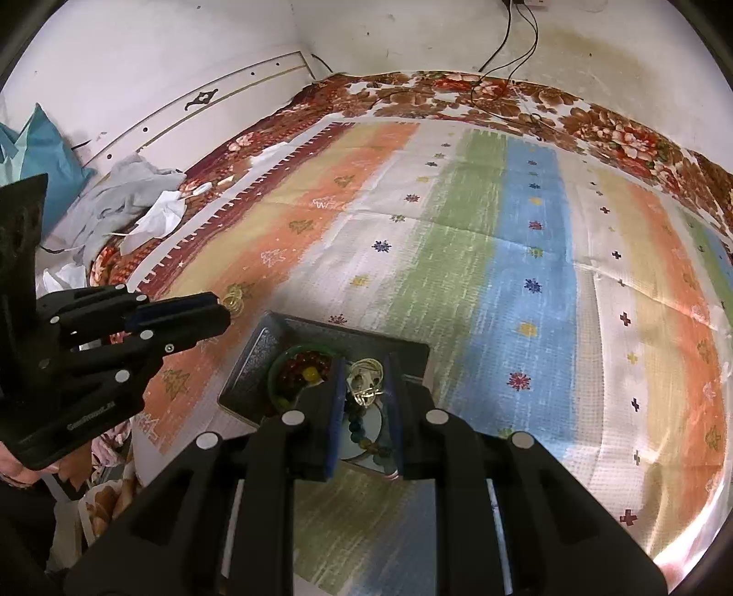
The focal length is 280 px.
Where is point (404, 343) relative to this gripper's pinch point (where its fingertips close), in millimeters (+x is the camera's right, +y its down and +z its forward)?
(25, -5, 59)

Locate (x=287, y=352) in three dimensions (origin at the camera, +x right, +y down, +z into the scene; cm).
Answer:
(-7.3, 5.2, 25.2)

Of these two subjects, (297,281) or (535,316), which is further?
(297,281)

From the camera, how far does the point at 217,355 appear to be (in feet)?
0.909

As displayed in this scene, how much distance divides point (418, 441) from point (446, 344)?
20.0cm

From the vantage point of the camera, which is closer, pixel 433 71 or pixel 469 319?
pixel 469 319

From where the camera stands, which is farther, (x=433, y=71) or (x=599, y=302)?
(x=433, y=71)

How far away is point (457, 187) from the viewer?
16.55 inches

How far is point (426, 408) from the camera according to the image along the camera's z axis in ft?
0.283

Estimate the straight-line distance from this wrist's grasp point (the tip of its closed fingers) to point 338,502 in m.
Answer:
0.138

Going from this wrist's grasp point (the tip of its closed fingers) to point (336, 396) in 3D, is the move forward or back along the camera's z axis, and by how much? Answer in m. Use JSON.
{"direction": "back", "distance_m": 0.038}

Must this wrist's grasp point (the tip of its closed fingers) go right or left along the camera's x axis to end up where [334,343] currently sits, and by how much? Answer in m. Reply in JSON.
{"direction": "left", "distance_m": 0.028}

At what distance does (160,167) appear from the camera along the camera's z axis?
648 mm

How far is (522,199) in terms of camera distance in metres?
0.383

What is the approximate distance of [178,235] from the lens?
444mm

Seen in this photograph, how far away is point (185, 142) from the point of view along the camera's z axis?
27.21 inches

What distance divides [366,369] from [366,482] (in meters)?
0.131

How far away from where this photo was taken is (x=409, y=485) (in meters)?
0.181

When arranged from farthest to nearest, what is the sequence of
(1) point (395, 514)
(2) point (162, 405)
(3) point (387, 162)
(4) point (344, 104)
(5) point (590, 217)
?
1. (4) point (344, 104)
2. (3) point (387, 162)
3. (5) point (590, 217)
4. (2) point (162, 405)
5. (1) point (395, 514)

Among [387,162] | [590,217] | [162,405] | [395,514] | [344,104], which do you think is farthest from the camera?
[344,104]

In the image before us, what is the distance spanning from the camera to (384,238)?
36.4cm

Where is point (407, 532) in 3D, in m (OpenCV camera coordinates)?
(0.031, 0.176, 0.154)

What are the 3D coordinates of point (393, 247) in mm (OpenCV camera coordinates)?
(34, -62, 352)

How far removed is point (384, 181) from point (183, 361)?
0.408 m

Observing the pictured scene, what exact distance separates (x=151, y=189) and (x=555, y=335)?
88.2 centimetres

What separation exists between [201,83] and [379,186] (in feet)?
2.874

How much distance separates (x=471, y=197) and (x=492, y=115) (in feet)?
1.620
